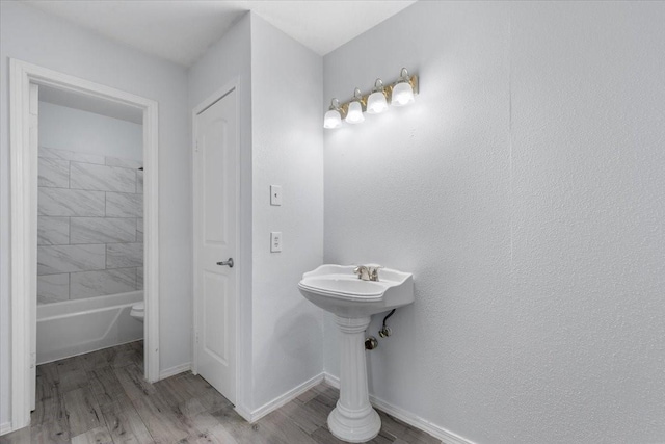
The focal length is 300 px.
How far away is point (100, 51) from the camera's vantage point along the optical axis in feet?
6.31

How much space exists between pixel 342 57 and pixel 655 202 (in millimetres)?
1773

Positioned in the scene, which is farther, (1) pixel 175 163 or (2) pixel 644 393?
(1) pixel 175 163

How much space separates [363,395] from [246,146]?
1.55 meters

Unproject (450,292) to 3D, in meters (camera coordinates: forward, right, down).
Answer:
(1.50, 0.59, 0.36)

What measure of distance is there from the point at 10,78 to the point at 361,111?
6.24 feet

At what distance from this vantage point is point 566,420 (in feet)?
3.87

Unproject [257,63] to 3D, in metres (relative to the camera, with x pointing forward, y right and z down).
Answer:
(1.73, -0.44, -0.92)

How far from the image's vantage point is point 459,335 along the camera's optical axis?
146 cm

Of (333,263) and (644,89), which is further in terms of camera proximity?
(333,263)

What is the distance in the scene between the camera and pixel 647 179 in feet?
3.38

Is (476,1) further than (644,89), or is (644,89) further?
(476,1)

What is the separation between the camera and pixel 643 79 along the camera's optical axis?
104cm

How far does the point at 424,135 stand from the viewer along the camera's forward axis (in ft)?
5.22

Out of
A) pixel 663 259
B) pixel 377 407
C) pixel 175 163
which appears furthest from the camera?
pixel 175 163

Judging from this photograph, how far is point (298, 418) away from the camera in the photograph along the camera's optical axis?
1.71m

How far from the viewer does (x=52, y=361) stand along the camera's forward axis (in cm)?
240

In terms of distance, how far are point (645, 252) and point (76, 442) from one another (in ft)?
8.64

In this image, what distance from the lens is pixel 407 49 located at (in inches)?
65.7

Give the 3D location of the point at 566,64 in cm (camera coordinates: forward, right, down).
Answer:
(119, 93, -63)

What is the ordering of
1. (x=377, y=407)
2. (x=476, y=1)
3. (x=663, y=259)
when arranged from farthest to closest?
(x=377, y=407) > (x=476, y=1) > (x=663, y=259)

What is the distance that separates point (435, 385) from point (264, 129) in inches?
66.7

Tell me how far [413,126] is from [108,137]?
3.10 meters
